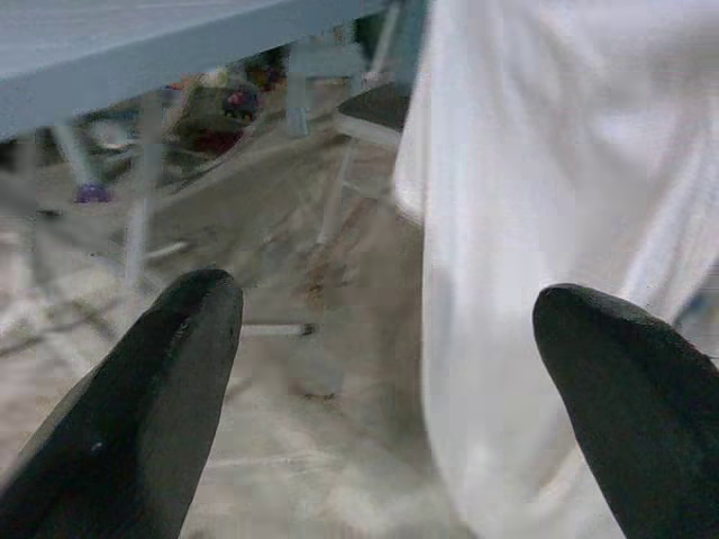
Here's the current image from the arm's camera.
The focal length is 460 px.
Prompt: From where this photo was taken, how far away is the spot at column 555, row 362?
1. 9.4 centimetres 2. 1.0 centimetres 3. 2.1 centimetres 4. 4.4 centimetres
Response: 1.

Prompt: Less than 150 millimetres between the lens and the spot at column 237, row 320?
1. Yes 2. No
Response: 1.

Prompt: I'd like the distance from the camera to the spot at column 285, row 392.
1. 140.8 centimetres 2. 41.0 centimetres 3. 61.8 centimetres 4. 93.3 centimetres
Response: 4.

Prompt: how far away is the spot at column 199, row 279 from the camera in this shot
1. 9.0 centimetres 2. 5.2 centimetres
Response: 1.

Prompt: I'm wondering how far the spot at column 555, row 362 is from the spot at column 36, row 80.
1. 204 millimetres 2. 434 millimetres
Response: 2.

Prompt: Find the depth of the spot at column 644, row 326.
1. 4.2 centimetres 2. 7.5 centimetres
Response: 2.

